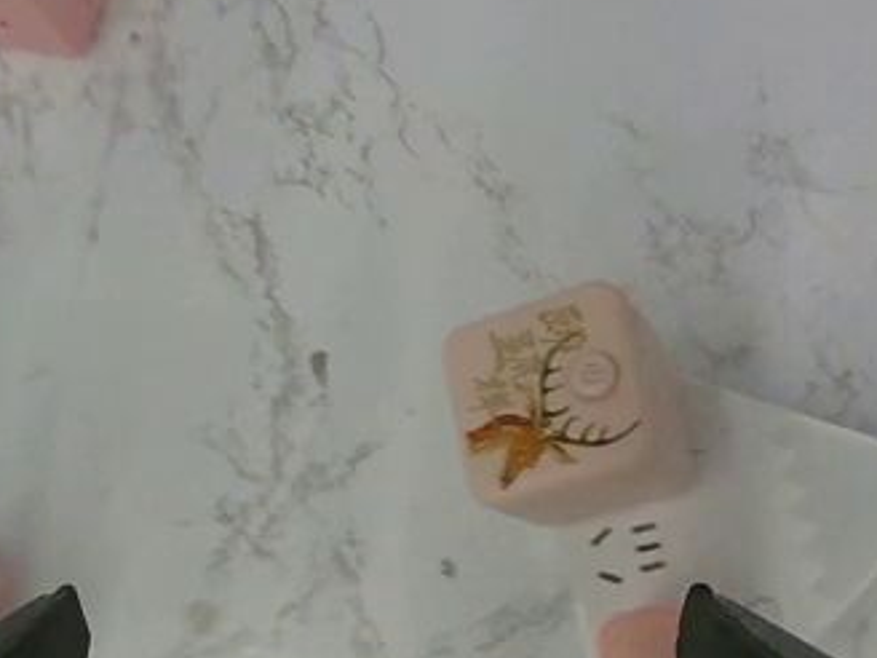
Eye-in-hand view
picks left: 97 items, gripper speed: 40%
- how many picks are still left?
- there are 97 items left to pick.
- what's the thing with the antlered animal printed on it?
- it's a pale pink cube-shaped block with rounded edges and a small round button-like circle on top.
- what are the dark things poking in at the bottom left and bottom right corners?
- the gripper's fingertips
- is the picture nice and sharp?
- no, it's a bit soft and blurry
- lateral delta fingertips to the white flat socket plate near 824,520
- Estimate: 5.2 inches to the right.
